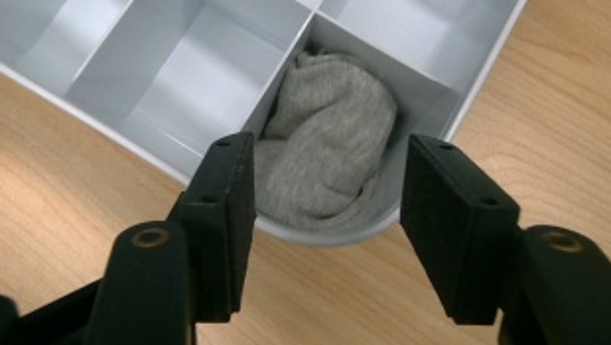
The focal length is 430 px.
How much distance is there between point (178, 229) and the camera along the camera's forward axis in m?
0.071

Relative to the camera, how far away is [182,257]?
65 mm

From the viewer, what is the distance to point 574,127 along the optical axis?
22.0 cm

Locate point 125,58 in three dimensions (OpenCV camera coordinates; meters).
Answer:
(-0.074, -0.047, 0.172)

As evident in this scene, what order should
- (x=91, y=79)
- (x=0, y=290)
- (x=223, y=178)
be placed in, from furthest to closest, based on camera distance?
(x=0, y=290), (x=91, y=79), (x=223, y=178)

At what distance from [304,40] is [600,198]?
0.553 ft

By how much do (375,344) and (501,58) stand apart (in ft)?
0.513

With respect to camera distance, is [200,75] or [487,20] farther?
[200,75]

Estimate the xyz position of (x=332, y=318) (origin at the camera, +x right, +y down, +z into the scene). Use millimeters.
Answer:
(12, 68, 202)

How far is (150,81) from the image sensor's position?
20.5 centimetres

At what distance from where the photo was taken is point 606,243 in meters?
0.215

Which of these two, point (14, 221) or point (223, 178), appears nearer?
point (223, 178)

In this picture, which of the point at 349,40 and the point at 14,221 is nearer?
the point at 349,40

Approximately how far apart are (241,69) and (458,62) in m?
0.101

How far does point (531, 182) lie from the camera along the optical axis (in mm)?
215

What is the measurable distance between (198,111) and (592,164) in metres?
0.199

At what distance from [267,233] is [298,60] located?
3.26 inches

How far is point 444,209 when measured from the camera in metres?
0.083

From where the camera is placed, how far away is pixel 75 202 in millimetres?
202

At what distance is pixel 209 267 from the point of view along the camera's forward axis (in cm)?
7.6

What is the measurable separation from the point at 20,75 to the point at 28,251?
0.103m

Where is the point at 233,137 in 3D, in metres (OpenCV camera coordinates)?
(-0.017, -0.008, 0.101)

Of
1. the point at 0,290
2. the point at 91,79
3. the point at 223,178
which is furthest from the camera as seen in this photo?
the point at 0,290
